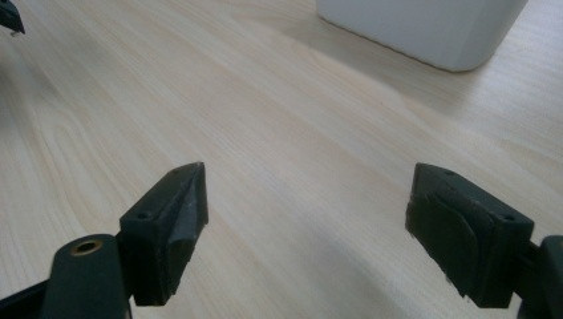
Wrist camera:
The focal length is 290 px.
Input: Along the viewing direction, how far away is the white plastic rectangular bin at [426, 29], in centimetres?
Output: 18.9 centimetres or so.
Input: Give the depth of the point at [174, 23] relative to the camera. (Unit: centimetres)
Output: I'd say 27.4 centimetres.
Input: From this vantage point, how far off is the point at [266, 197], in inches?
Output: Around 6.6 inches.
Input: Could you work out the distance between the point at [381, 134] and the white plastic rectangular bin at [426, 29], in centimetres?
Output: The distance is about 7.7 centimetres.
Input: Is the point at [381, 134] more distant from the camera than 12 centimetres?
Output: yes
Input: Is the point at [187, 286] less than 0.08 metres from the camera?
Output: no
